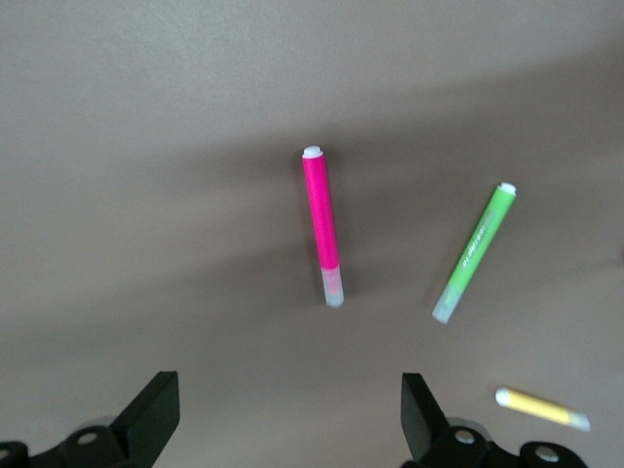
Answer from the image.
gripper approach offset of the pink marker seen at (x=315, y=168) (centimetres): 12.2
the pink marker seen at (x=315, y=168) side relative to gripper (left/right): right
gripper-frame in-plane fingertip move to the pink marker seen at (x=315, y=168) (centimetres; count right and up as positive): (1.0, 10.3)
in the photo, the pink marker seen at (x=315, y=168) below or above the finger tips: above
